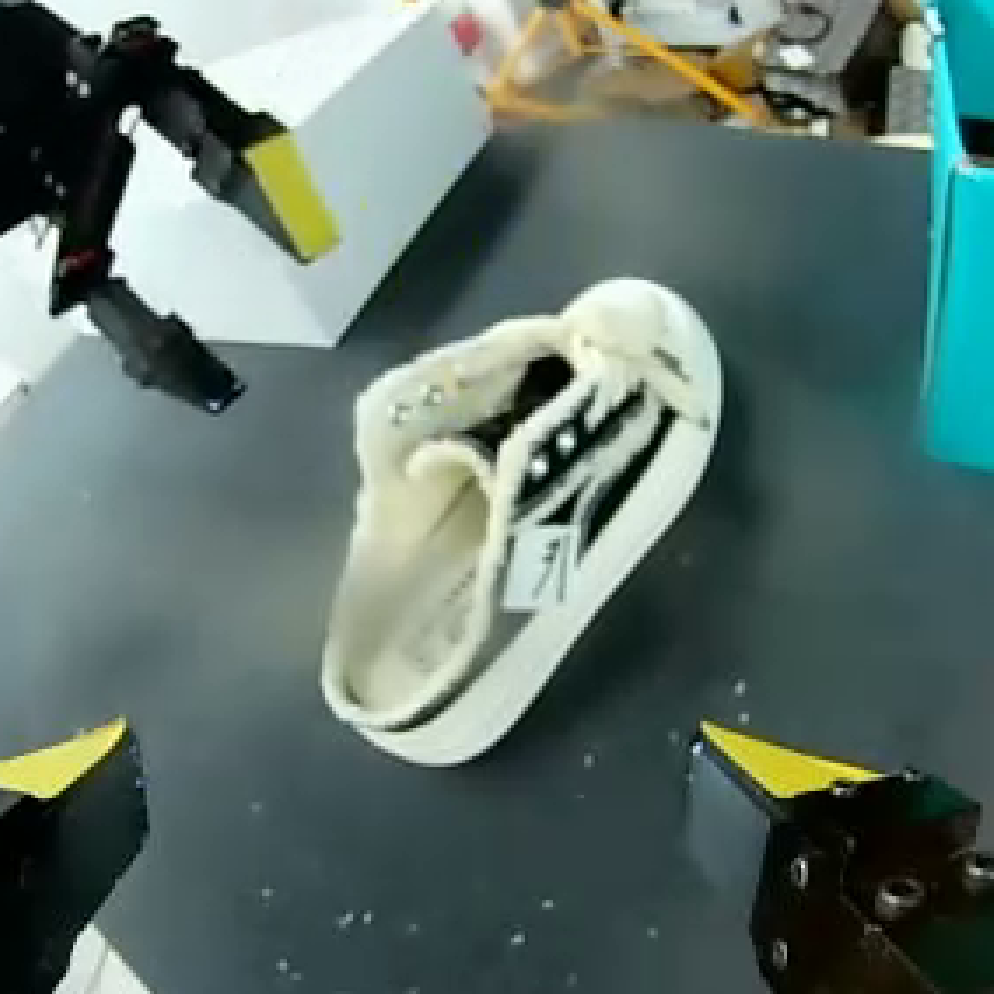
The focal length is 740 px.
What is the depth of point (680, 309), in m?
0.324
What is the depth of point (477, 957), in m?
0.246
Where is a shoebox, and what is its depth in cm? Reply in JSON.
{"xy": [383, 103], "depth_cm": 50.8}
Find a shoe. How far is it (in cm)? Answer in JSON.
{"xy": [530, 456], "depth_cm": 26.9}
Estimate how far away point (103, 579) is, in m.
0.476
